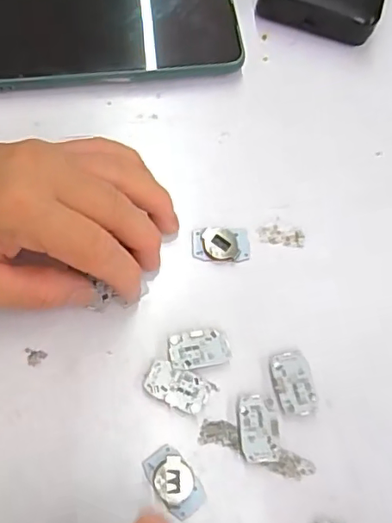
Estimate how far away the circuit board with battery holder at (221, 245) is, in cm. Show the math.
Edge pixels: (192, 245), (249, 245)
True span: about 3.1 cm
Apparent span = 249 - 192 = 57 px
Focal length: about 530 px
Distance from the camera = focal length * true span / apparent span = 530 * 3.1 / 57 = 28.8 cm
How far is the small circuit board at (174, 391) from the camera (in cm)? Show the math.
Edge pixels: (146, 373), (207, 403)
True span: about 3.3 cm
Apparent span = sqrt((207 - 146)^2 + (403 - 373)^2) = 68 px
Distance from the camera = focal length * true span / apparent span = 530 * 3.3 / 68 = 25.7 cm
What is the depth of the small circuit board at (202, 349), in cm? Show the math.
Edge pixels: (167, 349), (230, 349)
True span: about 3.1 cm
Apparent span = 230 - 167 = 63 px
Distance from the camera = focal length * true span / apparent span = 530 * 3.1 / 63 = 26.1 cm
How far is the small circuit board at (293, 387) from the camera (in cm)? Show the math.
Edge pixels: (284, 351), (301, 417)
True span: about 3.3 cm
Apparent span = sqrt((301 - 284)^2 + (417 - 351)^2) = 68 px
Distance from the camera = focal length * true span / apparent span = 530 * 3.3 / 68 = 25.7 cm
